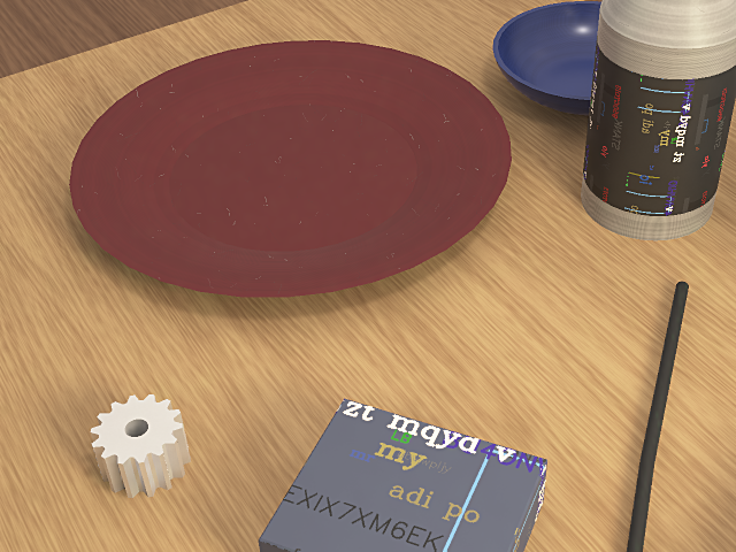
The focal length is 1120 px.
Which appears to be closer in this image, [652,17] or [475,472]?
[475,472]

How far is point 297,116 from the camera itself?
0.628m

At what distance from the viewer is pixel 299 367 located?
1.595 ft

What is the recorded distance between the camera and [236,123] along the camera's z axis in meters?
0.626

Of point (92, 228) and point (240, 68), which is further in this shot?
point (240, 68)

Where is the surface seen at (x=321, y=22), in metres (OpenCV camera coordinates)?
(-0.030, -0.162, 0.717)

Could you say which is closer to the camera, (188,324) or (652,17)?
(652,17)

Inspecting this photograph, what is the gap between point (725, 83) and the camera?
0.489 meters

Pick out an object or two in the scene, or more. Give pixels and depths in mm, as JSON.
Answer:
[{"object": "plate", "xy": [290, 168], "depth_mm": 591}, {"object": "gear", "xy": [140, 445], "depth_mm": 429}]

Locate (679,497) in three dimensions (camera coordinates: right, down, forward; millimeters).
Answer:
(118, 84, 426)

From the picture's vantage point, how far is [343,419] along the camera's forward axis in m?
0.427

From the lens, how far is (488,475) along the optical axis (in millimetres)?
404

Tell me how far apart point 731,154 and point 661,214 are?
0.088 metres

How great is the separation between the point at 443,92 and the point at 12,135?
245 mm

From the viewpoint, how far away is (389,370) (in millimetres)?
482

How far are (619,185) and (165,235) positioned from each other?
8.61 inches

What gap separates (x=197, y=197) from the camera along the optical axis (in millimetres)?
575

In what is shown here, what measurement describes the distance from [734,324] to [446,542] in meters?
0.188
